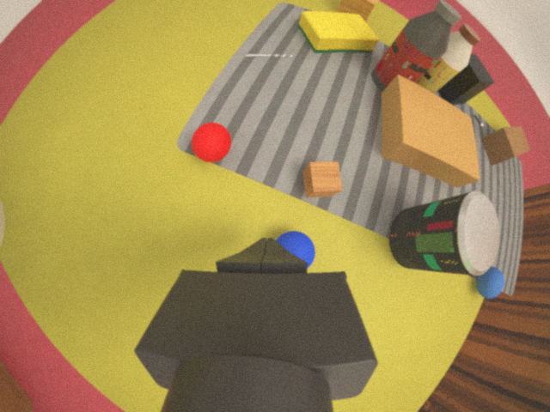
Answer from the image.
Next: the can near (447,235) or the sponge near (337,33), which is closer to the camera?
The can
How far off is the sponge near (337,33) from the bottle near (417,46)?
About 116 mm
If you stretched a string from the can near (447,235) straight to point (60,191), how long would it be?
About 421 mm
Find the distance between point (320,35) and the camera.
About 239 mm
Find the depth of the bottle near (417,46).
About 179 mm
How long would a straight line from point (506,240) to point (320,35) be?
About 484 mm
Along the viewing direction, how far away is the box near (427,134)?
About 216 mm
